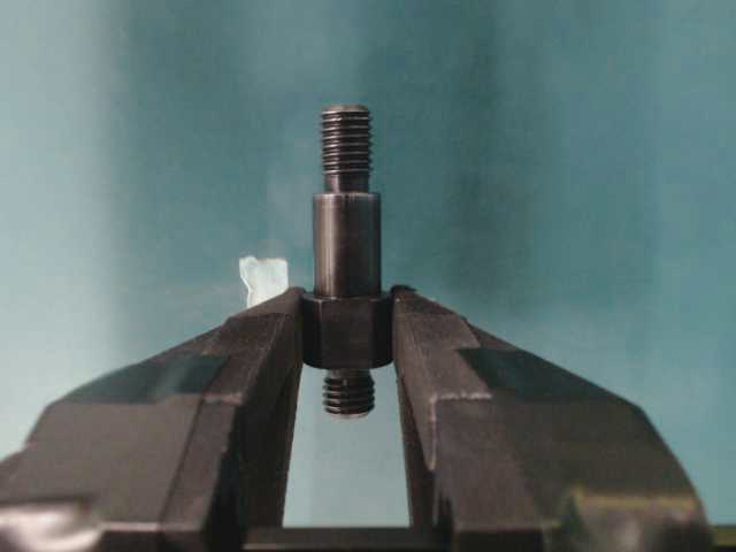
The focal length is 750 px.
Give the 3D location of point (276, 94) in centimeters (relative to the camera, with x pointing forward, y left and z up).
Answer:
(17.4, 2.0, 4.5)

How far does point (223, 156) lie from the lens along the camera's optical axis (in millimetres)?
176

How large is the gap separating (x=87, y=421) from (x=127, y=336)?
113 mm

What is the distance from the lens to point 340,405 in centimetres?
15.8

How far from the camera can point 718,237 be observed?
0.626ft

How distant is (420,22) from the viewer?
172mm

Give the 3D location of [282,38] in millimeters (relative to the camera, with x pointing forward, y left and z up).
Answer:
(171, 19, 57)

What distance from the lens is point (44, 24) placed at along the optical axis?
0.546ft

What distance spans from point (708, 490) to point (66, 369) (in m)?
0.173

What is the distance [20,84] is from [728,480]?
20.7 centimetres

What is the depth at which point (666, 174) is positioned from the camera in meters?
0.186

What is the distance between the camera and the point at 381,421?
193 millimetres

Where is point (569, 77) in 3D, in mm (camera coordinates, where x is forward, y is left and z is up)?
(178, -49, 50)

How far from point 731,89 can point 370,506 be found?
139 mm

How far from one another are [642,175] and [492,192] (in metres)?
0.038

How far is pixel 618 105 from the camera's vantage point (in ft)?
0.592

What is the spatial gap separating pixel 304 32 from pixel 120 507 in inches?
5.24

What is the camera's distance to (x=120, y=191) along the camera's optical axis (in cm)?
17.6

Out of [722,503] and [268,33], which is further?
[722,503]
